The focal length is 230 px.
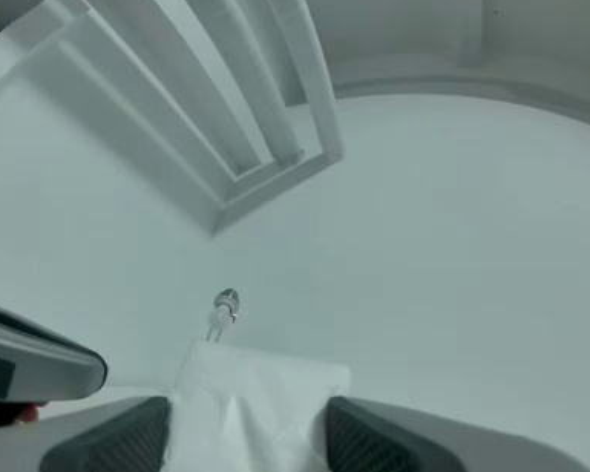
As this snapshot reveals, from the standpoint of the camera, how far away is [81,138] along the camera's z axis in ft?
1.595

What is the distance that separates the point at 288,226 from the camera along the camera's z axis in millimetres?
914

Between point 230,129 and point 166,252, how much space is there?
62.5cm

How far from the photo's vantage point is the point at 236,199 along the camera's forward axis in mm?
1097

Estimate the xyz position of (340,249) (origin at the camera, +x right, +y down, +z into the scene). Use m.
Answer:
(0.155, 0.042, 0.793)

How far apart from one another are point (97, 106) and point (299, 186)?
79.6cm

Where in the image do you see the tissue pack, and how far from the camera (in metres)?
[242,431], 0.070 metres

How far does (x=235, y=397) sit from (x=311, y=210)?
2.825ft

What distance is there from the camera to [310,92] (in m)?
0.802

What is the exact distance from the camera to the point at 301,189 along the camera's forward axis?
1000 millimetres

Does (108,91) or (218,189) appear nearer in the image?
(108,91)

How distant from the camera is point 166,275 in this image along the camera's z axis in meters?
0.778

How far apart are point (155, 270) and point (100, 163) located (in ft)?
1.357

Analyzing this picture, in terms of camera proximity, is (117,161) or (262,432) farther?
(117,161)

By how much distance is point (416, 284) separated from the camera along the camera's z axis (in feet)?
2.176

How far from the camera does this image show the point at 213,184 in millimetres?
1047

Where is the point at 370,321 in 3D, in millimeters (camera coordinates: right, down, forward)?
(224, 236, 643)

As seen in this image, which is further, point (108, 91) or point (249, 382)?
point (108, 91)
